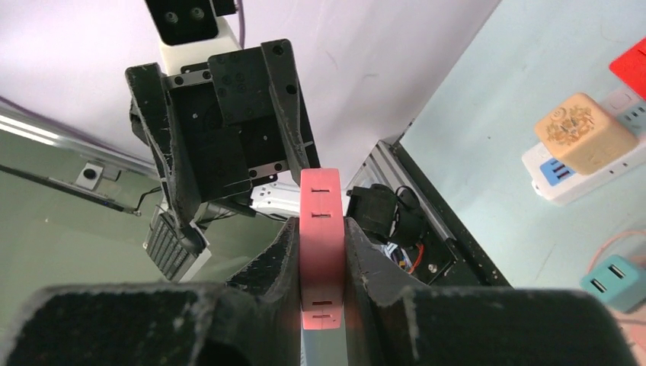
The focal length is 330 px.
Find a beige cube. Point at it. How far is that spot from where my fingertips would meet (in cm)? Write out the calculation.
Where the fingertips would meet: pixel (324, 222), depth ≈ 14.9 cm
Beige cube: pixel (584, 137), depth ≈ 31.1 cm
Ahead = object depth − fingertip depth = 31.1 − 14.9 = 16.2 cm
Right of the fingertips ≈ 24.9 cm
Down from the fingertips ≈ -6.2 cm
Distance = √(ahead² + right² + down²) = √(16.2² + 24.9² + (-6.2)²) = 30.3 cm
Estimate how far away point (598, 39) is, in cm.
42.6
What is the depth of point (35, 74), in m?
0.614
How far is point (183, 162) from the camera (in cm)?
20.2
